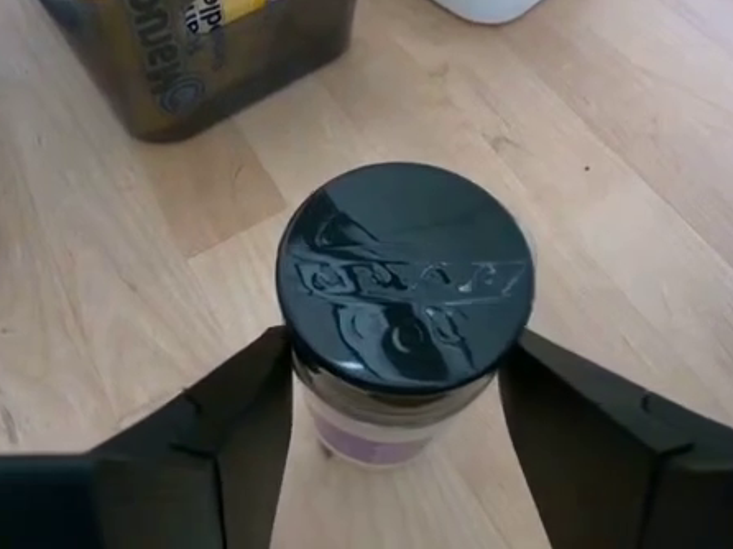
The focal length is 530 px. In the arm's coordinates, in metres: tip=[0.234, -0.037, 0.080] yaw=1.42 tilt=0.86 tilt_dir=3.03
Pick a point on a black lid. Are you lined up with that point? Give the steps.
Black lid: at (403, 276)
Where the gripper would land if lowered straight down: (394, 346)
Offset right in the picture ≈ 0.001 m
Offset up in the picture ≈ 0.003 m
Picture right, in the arm's axes = (cos(yaw), sin(yaw)) = (cos(1.42), sin(1.42)) = (0.150, 0.989)
Picture up, in the arm's axes = (-sin(yaw), cos(yaw)) = (-0.989, 0.150)
Move = offset right * picture right + offset up * picture up = 0.001 * (0.150, 0.989) + 0.003 * (-0.989, 0.150) = (-0.003, 0.001) m
Target = tip + move = (0.234, -0.037) + (-0.003, 0.001) = (0.231, -0.036) m
Length of the move = sqrt((-0.003)^2 + 0.001^2) = 0.003 m
Lined up (within 0.02 m)? 0.003 < 0.02, so yes
